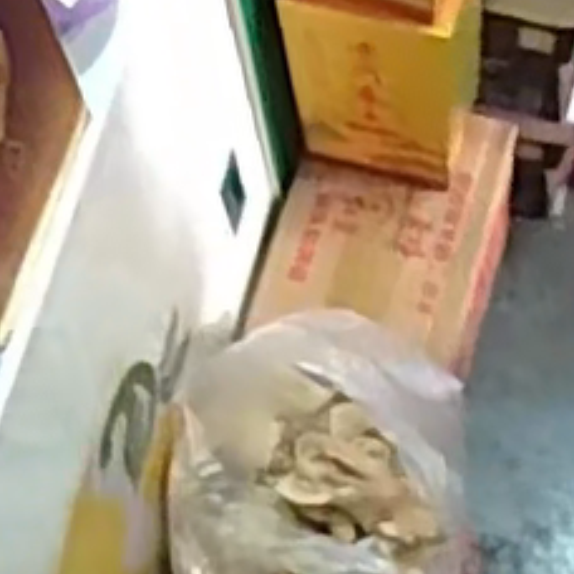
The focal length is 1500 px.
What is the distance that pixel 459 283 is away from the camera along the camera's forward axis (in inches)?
51.87

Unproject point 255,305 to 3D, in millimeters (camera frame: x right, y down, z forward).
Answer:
(-26, 16, 1299)

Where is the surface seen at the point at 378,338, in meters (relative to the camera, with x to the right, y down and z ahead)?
(0.075, 0.042, 1.232)

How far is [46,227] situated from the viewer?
0.781 m

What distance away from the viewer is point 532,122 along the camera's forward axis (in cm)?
138.6

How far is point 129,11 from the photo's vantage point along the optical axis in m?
0.831

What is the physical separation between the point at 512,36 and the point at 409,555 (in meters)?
0.442

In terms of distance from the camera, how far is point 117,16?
820mm

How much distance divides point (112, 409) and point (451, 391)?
13.39 inches

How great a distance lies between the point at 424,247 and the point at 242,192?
183mm

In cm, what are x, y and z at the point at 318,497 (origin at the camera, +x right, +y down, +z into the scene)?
(2.5, 15.8, 115.7)

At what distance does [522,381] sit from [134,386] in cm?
63.4

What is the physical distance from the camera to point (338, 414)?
3.850 ft

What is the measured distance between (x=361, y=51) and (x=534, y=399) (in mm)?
541

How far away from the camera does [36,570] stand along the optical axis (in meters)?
0.896

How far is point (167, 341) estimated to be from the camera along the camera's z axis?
3.533 ft

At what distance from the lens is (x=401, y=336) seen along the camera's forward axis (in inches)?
50.87
